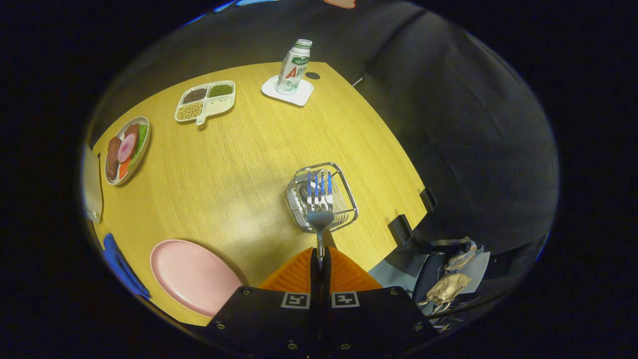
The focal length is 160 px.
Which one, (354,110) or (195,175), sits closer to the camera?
(195,175)

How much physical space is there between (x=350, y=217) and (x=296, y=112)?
1.070 feet

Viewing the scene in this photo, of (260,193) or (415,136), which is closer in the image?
(260,193)

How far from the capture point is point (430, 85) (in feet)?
1.43

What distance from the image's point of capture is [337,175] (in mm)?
353

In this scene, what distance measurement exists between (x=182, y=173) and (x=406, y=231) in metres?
0.52

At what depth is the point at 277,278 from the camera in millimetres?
87

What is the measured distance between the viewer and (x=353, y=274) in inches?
3.65

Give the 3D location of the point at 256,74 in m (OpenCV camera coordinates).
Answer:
(-0.225, -0.437, 0.393)

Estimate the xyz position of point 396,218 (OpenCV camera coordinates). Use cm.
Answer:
(17.8, 9.1, 36.2)

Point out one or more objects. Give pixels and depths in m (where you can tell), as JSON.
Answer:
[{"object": "wire cutlery holder", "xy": [342, 201]}, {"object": "bottle", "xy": [294, 67], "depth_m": 0.299}, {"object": "yellow desk", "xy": [239, 164], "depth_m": 0.289}, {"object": "white coaster", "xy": [301, 95], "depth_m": 0.408}, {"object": "food plate", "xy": [126, 149]}, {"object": "pink plate", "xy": [192, 274]}]

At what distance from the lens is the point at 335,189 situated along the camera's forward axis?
1.103 feet

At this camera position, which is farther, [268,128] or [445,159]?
[445,159]

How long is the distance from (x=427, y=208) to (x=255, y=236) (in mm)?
465

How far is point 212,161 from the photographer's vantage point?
0.27 meters

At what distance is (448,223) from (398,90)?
2.740ft

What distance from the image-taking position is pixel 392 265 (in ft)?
2.89

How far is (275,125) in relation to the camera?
351mm
